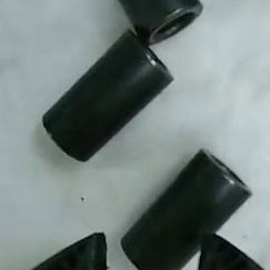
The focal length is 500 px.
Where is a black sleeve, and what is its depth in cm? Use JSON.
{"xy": [187, 213], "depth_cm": 12.6}
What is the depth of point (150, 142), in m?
0.139
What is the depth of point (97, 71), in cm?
12.9
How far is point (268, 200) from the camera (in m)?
0.132
